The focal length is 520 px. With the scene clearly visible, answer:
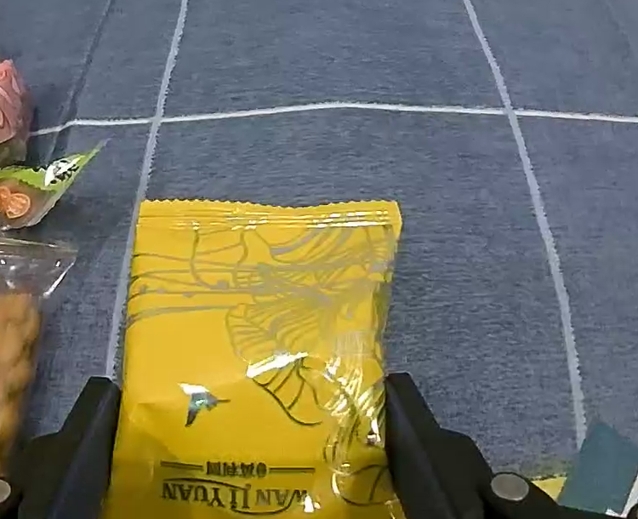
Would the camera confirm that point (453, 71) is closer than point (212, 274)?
No

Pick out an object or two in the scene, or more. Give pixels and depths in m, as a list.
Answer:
- yellow snack pack [258, 356]: 0.113 m

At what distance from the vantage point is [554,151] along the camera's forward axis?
0.540 feet

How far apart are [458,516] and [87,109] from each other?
0.180 metres

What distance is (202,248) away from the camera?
0.428 feet

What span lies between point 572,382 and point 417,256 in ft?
0.186

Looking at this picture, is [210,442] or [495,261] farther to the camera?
[495,261]

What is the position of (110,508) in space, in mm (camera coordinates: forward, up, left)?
(100, -56, 45)

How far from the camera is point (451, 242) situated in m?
0.148

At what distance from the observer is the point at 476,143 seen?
16.6 cm

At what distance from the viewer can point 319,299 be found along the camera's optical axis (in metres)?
0.121

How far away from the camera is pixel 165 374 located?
11.0 cm

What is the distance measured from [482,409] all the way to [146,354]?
0.273ft

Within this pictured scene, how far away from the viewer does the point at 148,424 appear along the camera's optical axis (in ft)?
0.345

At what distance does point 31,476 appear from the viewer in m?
0.074

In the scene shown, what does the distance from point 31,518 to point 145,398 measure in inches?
1.74

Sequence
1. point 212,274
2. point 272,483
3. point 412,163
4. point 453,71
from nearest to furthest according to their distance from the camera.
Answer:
1. point 272,483
2. point 212,274
3. point 412,163
4. point 453,71

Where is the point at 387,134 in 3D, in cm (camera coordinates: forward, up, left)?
(16.8, 4.0, -2.3)
